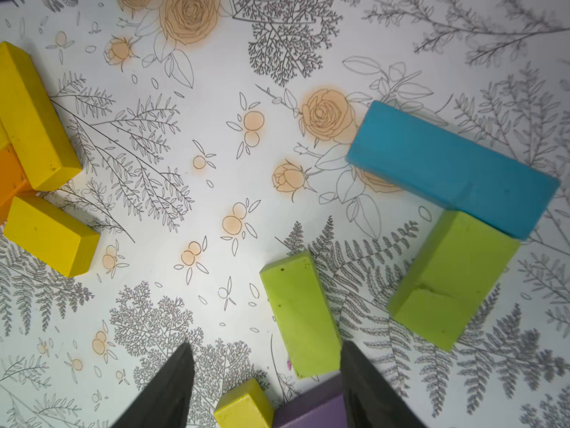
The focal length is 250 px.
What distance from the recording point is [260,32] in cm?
14.5

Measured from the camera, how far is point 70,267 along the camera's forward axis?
0.149m

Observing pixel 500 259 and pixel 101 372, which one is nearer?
pixel 500 259

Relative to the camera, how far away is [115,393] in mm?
166

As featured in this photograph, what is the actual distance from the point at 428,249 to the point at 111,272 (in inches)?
7.85

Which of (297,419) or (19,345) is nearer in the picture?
(297,419)

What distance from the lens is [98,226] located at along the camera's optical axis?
161 mm

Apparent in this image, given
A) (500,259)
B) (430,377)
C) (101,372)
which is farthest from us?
(101,372)

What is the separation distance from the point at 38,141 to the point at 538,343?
0.311 metres

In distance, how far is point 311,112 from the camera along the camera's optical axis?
0.144 meters

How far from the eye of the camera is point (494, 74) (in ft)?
0.442

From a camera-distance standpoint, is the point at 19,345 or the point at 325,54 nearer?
the point at 325,54

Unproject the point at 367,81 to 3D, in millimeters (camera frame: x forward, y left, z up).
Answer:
(140, -45, 68)

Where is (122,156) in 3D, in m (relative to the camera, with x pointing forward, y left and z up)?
(0.157, 0.111, 0.037)

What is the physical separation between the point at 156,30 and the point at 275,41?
79mm

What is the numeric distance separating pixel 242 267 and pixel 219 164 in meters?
0.061

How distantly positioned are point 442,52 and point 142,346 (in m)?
0.246

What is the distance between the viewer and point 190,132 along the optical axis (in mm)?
151

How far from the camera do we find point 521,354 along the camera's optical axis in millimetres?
139

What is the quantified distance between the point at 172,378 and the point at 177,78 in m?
0.154

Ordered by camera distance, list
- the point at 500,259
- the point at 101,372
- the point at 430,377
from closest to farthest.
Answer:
the point at 500,259 < the point at 430,377 < the point at 101,372

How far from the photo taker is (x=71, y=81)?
0.158 meters

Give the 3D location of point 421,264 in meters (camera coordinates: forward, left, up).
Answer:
(0.133, -0.069, -0.024)
